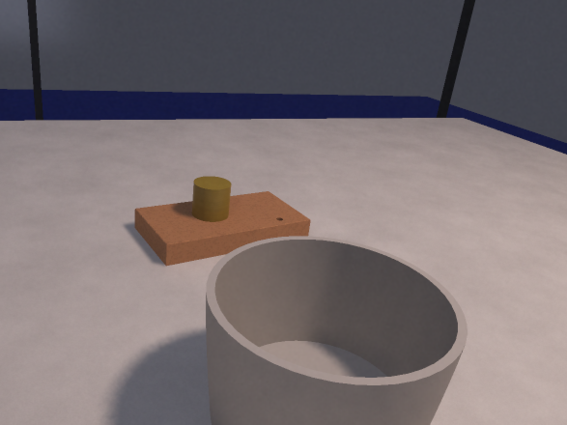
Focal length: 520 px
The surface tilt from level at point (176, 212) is 0 deg.
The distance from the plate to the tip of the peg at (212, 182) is 2.9 centimeters.
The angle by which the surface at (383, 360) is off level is 84 deg.
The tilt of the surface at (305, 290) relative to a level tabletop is 85 deg.
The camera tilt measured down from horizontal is 23 deg.
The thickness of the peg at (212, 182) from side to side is 3.2 centimeters.
